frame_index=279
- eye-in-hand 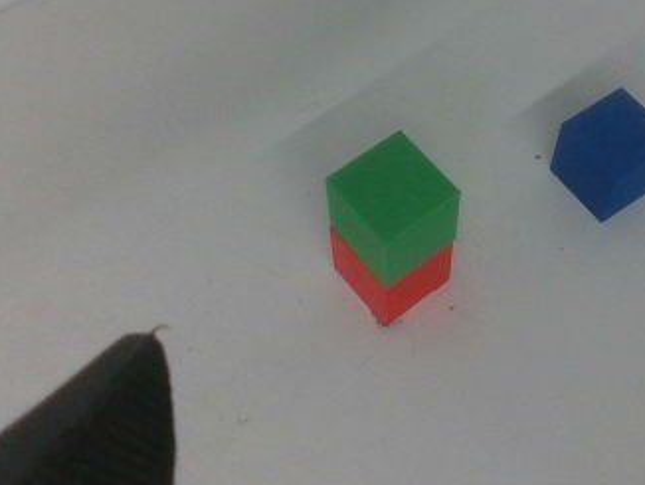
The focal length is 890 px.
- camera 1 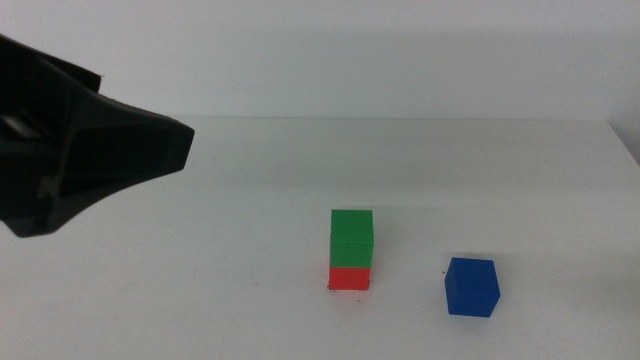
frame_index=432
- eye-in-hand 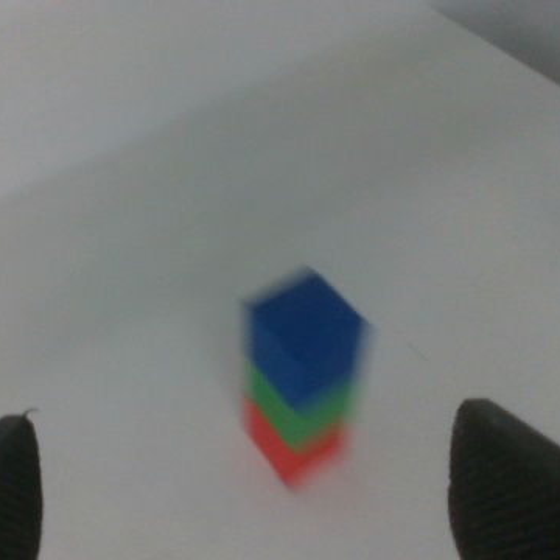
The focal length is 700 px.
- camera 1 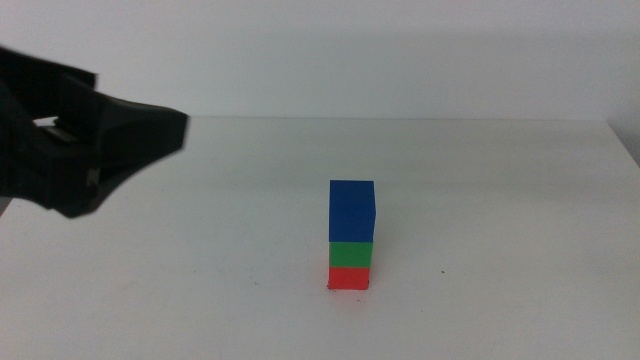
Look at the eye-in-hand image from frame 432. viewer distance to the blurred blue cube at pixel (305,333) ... 39 cm
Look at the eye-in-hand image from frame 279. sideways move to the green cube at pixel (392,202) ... left 1 cm
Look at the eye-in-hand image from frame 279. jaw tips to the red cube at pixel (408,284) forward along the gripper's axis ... 34 cm
